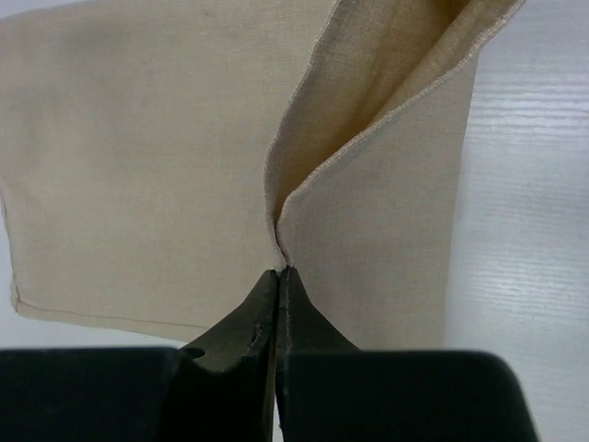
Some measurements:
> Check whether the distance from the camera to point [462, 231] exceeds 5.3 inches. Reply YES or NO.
YES
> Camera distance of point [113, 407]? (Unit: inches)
1.2 inches
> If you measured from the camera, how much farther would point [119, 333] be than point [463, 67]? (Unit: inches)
4.7 inches
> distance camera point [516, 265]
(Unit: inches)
8.7 inches
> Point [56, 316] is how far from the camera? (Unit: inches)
13.2 inches
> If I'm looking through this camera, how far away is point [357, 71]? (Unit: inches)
7.8 inches
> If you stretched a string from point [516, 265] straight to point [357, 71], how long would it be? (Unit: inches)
5.5 inches
